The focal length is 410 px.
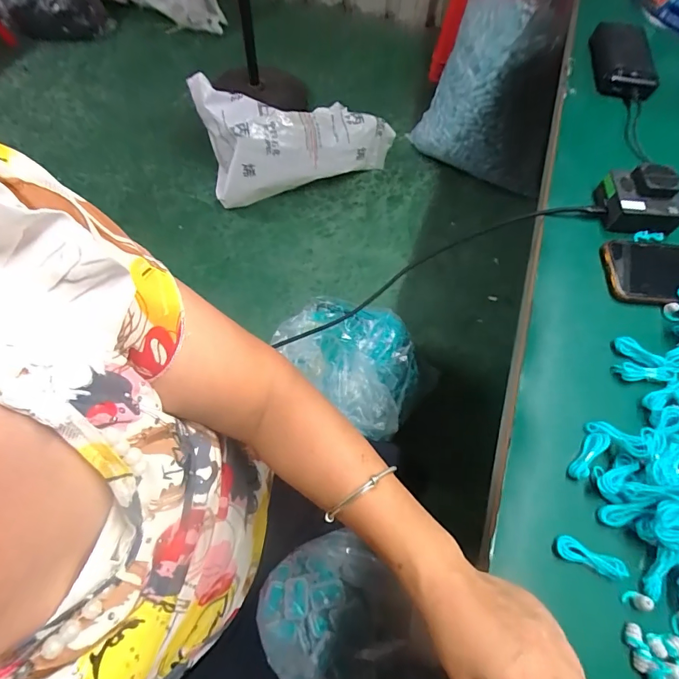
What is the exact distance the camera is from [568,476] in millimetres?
361

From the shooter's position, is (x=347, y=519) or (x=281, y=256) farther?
(x=281, y=256)

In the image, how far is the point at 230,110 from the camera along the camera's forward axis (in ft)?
4.535

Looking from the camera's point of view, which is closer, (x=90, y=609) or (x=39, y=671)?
(x=39, y=671)

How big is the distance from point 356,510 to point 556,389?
235 millimetres

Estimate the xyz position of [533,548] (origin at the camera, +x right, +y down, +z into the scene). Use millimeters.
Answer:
(158, 170, 330)

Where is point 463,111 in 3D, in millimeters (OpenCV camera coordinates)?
(439, -805, 1430)

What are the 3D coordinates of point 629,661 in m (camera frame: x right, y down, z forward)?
(0.216, 0.240, 0.301)

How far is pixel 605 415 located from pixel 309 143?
136.8 centimetres

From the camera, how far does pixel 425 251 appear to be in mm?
1540

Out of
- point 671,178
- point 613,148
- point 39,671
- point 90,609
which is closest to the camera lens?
point 39,671

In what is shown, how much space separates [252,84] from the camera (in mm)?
1952

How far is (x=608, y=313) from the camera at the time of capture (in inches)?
17.30

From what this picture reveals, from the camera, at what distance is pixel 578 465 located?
35.5 centimetres

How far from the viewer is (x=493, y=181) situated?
158.2 centimetres

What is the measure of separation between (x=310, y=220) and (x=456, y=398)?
85.6 cm

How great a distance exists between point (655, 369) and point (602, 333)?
0.057 metres

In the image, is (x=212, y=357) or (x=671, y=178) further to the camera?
(x=671, y=178)

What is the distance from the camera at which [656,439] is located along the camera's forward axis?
345 millimetres

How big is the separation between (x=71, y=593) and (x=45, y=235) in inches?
7.23

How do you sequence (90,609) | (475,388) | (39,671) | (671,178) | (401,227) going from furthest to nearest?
(401,227), (475,388), (671,178), (90,609), (39,671)

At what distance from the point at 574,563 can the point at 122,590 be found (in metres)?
0.332

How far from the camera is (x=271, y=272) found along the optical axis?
1.391 metres
